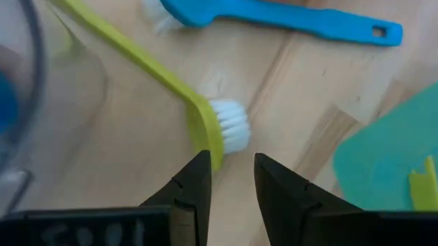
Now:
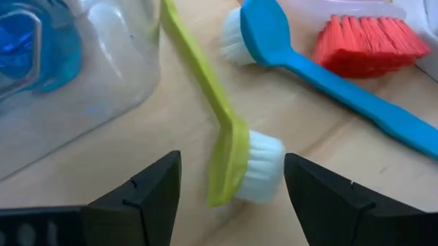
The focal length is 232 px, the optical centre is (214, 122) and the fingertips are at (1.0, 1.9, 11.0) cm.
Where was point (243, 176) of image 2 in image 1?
[223, 144]
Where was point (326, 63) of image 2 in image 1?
out of view
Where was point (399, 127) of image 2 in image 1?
[334, 32]
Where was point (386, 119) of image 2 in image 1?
[321, 28]
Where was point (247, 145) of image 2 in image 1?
[216, 119]
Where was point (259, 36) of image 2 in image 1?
[184, 6]
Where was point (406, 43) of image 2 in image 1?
out of view
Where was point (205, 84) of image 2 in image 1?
[153, 73]
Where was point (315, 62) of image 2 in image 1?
out of view
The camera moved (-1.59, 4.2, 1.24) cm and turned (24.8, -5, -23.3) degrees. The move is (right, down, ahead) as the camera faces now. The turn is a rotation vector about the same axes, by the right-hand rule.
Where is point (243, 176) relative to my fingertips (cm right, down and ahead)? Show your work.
Match in image 1: (223, 144)
Lens distortion: small
Corrected for the turn = (223, 144) rotated by (-24.8, 5, 23.3) degrees = (212, 261)
Parallax in y = 261 - 176 = 85 px
Pixels from centre = 261 - 122 = 139 px
Depth = (focal length * move down - pixels from centre * move ahead) / parallax = (232 * 4.2 - 139 * 1.24) / 85 = (974.4 - 172.36) / 85 = 802.04 / 85 = 9.4 cm
Right of the camera = (x - centre x) * depth / focal length = (243 - 214) * 9.4 / 232 = 1.2 cm
Down from the camera = (y - centre y) * depth / focal length = (176 - 122) * 9.4 / 232 = 2.2 cm
Offset = (right, down, depth) - fingertips = (1.2, 2.2, 9.4) - (1.0, 1.9, 11.0) = (0.2, 0.3, -1.6) cm
Is that point where the fingertips would close? yes
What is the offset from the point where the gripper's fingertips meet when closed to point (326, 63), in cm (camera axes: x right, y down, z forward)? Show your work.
Match in image 1: out of view, so can't triangulate
Depth by eye ≈ 14.9 cm
Right of the camera = (x - centre x) * depth / focal length = (326 - 214) * 14.9 / 232 = 7.2 cm
Down from the camera = (y - centre y) * depth / focal length = (63 - 122) * 14.9 / 232 = -3.8 cm
Offset = (right, down, depth) - fingertips = (7.2, -3.8, 14.9) - (1.0, 1.9, 11.0) = (6.2, -5.7, 3.9) cm
Is that point where the fingertips would close? no
